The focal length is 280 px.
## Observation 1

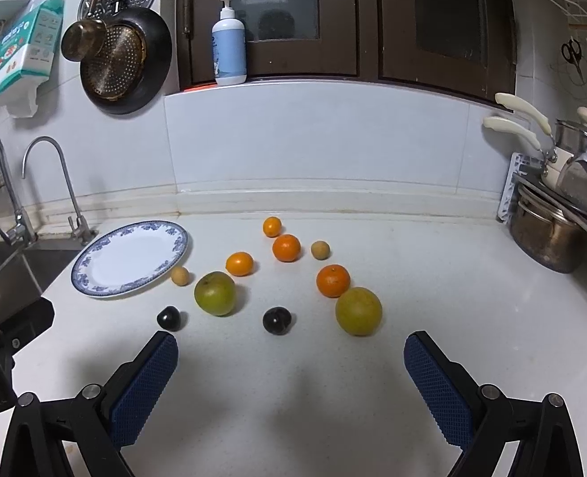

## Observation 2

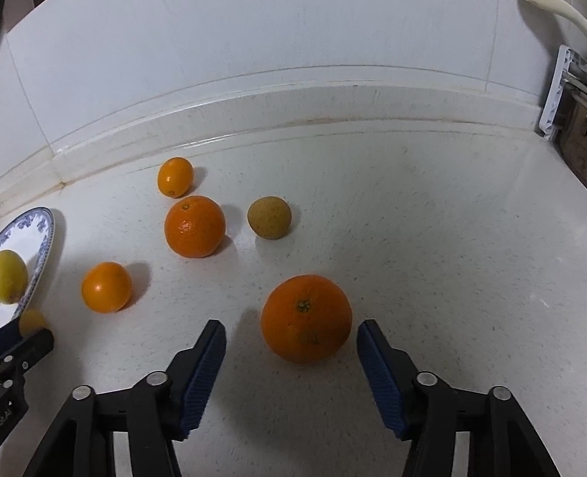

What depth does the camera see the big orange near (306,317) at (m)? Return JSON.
{"answer_m": 0.109}

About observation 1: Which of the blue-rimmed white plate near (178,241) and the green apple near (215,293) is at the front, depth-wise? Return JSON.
{"answer": "green apple"}

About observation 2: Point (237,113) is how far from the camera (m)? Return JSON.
{"answer_m": 0.265}

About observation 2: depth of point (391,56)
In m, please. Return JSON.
{"answer_m": 0.241}

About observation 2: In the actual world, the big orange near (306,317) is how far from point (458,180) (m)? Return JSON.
{"answer_m": 0.195}

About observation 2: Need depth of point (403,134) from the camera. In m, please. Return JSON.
{"answer_m": 0.264}

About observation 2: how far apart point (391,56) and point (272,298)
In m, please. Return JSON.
{"answer_m": 0.282}

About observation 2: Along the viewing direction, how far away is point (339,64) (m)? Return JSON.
{"answer_m": 0.248}

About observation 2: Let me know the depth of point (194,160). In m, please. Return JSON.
{"answer_m": 0.257}

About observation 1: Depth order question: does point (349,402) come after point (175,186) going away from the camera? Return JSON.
{"answer": false}

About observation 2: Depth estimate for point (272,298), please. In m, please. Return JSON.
{"answer_m": 0.121}

